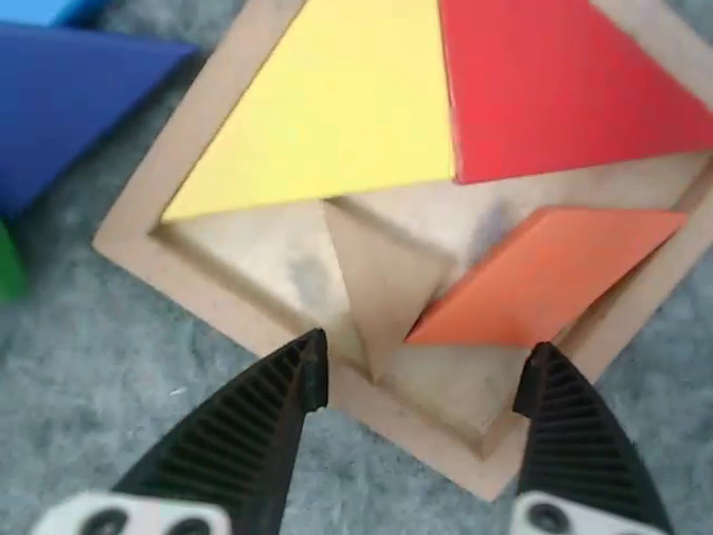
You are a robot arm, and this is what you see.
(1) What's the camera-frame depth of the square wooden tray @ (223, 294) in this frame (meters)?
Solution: 0.125 meters
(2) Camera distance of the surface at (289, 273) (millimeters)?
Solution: 129 millimeters
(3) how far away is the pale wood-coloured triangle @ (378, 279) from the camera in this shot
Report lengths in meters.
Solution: 0.129 meters
